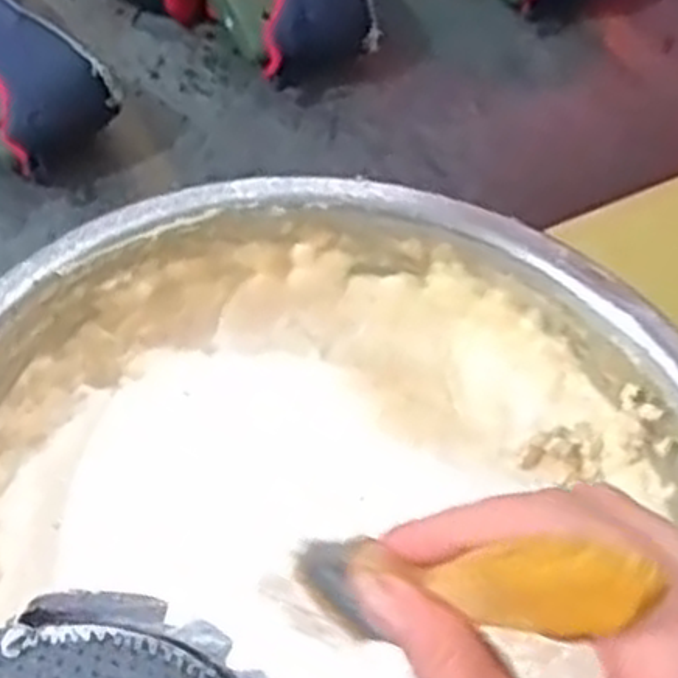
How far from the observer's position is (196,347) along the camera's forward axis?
1.696ft

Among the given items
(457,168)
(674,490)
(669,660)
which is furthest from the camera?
(457,168)

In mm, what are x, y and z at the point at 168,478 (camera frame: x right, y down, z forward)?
(-77, 63, 477)

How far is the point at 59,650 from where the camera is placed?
0.985 ft

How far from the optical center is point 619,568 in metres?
0.200

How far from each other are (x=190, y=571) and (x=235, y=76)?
16.24 inches

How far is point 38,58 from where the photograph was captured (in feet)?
2.076

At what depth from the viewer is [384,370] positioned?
0.525 m

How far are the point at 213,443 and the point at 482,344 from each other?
13.3cm

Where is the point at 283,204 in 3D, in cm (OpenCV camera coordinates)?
(-2.6, -6.0, 49.7)

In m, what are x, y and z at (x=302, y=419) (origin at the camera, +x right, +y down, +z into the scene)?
(-0.018, 0.037, 0.499)

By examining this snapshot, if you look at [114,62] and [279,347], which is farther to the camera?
[114,62]

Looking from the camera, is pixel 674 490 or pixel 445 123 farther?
pixel 445 123

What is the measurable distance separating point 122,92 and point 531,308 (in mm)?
361

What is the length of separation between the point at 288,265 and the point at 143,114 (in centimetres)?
26.4

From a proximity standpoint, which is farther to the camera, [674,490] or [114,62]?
[114,62]

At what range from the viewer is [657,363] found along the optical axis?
46.8 cm

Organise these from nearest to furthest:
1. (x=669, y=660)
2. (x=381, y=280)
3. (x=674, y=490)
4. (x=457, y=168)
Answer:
(x=669, y=660)
(x=674, y=490)
(x=381, y=280)
(x=457, y=168)

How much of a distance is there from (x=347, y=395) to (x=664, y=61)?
0.448m

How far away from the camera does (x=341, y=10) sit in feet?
2.395

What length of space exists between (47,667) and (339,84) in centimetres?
54.0

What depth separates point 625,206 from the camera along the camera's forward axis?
25.43 inches

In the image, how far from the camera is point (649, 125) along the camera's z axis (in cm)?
78.4
